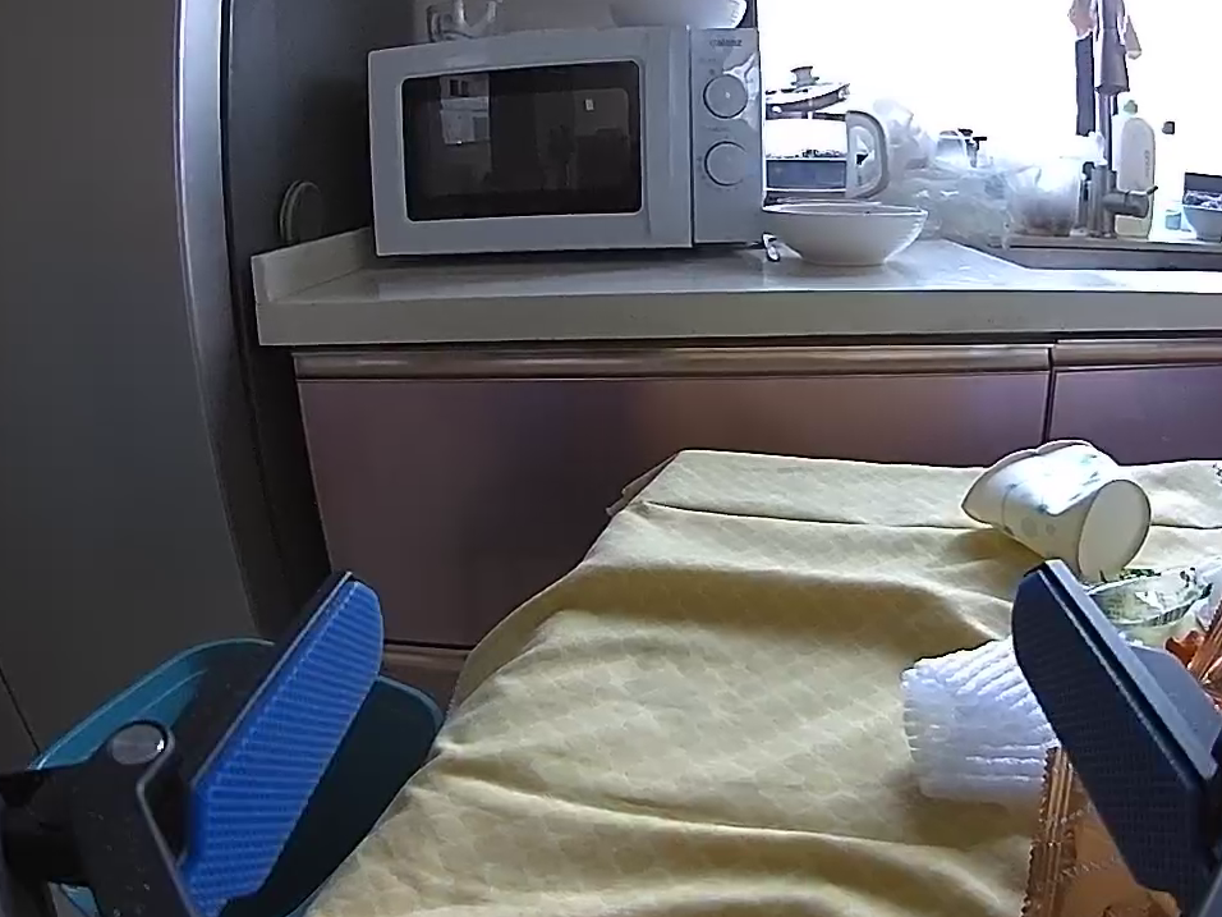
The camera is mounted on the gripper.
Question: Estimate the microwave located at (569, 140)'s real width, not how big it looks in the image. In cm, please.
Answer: approximately 24.2 cm

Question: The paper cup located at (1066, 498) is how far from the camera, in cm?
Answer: approximately 35.2 cm

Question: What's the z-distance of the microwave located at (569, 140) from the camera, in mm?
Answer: approximately 831 mm

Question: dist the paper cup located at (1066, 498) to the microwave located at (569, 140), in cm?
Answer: approximately 65.0 cm

